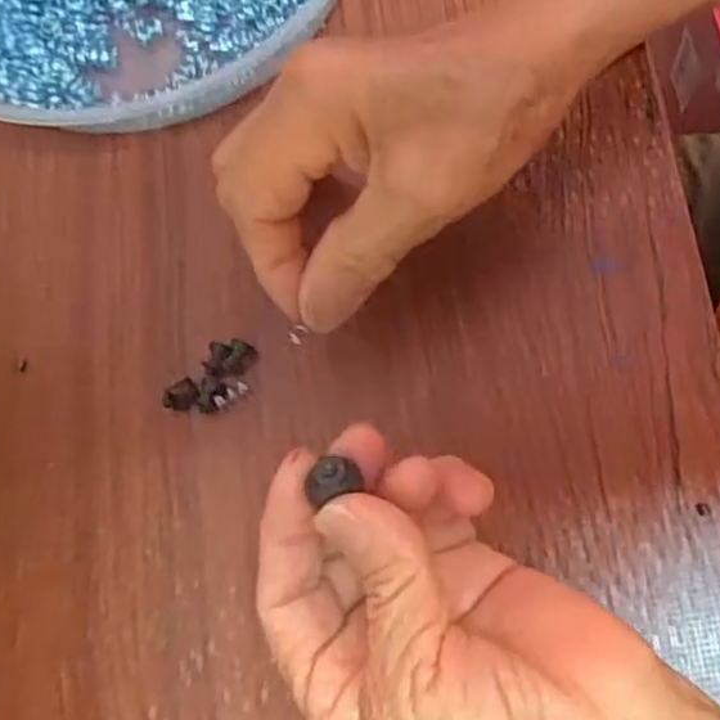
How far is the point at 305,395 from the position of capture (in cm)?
29.4

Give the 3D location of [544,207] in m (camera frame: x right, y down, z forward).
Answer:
(0.074, -0.061, 0.295)

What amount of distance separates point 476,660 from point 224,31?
0.261 meters

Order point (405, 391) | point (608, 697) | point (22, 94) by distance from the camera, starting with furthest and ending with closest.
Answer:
point (22, 94)
point (405, 391)
point (608, 697)

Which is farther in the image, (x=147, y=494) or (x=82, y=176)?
(x=82, y=176)

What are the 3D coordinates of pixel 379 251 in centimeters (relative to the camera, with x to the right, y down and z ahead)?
(0.7, -3.3, 22.8)

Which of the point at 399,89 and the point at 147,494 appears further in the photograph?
the point at 147,494

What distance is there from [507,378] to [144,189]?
6.63 inches

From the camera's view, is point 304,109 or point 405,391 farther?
point 405,391

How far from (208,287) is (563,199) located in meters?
0.143

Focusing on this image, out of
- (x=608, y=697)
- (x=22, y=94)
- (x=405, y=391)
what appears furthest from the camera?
(x=22, y=94)

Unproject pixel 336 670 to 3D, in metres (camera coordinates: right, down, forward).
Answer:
(-0.005, 0.081, 0.216)

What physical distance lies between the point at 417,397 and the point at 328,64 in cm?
12.9

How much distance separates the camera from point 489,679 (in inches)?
7.53

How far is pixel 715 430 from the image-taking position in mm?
269

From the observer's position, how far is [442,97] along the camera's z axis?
206 millimetres

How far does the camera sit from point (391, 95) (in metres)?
0.205

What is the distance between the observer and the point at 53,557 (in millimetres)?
299

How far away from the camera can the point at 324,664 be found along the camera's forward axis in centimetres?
21.7

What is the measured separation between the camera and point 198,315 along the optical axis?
1.003 feet

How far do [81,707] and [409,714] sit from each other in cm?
14.5

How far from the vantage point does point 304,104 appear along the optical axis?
8.09 inches

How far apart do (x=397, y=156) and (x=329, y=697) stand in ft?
0.477
